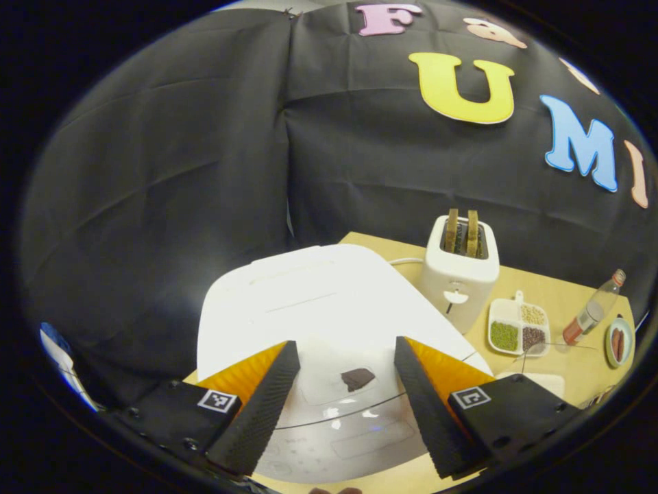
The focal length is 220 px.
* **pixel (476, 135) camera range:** 376 millimeters
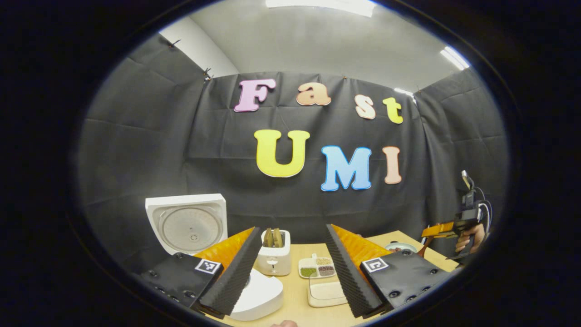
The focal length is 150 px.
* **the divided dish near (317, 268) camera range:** 520 millimeters
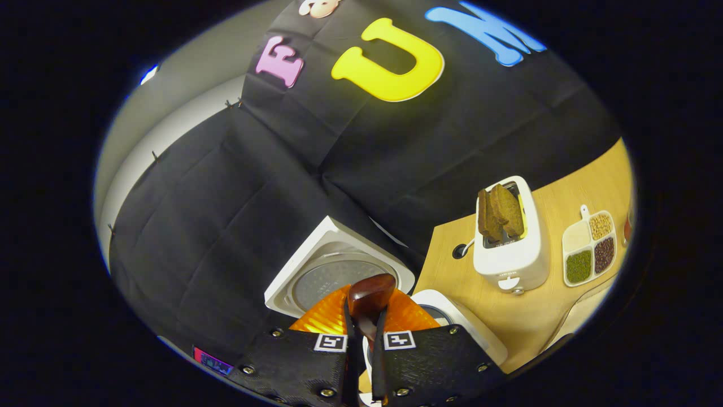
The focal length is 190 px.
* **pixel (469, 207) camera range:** 594 millimeters
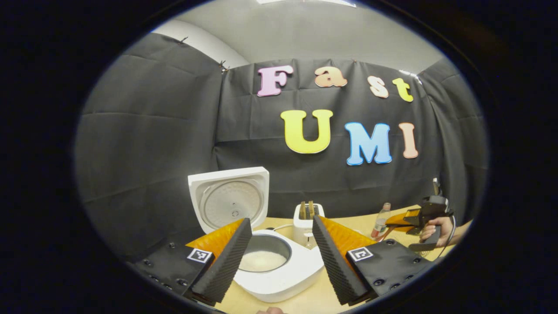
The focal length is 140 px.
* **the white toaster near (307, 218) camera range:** 570 millimeters
